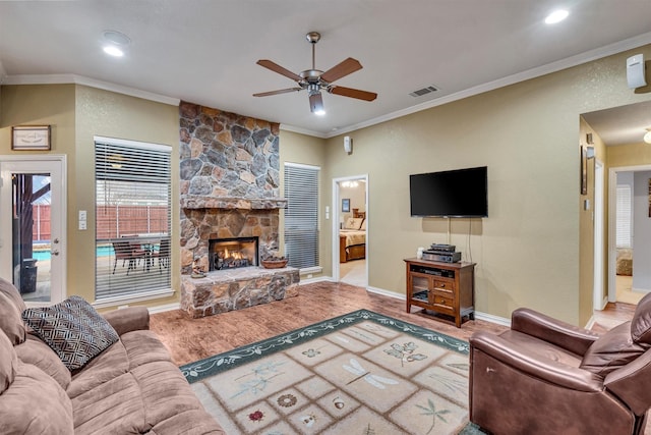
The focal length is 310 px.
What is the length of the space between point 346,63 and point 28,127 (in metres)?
3.93

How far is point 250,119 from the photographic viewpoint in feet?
17.2

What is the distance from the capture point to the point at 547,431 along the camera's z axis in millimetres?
1594

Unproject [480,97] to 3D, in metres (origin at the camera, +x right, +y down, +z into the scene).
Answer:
(2.01, -1.56, 3.98)

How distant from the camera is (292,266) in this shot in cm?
596

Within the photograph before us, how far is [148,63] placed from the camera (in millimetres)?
3367

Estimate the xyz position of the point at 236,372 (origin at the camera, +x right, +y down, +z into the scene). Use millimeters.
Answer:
(-767, 1332, 2643)

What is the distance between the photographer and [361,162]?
561 cm

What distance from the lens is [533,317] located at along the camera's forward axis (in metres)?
2.29

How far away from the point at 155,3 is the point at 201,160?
253 centimetres

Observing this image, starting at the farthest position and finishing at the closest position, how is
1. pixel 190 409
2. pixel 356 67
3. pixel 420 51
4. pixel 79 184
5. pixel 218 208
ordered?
1. pixel 218 208
2. pixel 79 184
3. pixel 420 51
4. pixel 356 67
5. pixel 190 409

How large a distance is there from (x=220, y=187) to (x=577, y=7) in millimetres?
4599

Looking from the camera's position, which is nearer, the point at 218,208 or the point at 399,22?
the point at 399,22

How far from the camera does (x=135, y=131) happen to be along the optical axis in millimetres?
4184

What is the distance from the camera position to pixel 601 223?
14.1 feet

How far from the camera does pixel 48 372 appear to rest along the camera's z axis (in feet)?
5.12

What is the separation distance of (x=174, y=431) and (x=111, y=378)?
0.73m

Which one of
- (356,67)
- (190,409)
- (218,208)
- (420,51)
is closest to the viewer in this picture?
(190,409)

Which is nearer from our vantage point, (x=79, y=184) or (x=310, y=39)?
(x=310, y=39)

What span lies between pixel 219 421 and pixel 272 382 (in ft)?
1.73

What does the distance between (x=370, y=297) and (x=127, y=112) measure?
175 inches

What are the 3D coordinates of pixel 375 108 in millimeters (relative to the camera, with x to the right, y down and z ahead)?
(787, -1701, 4793)
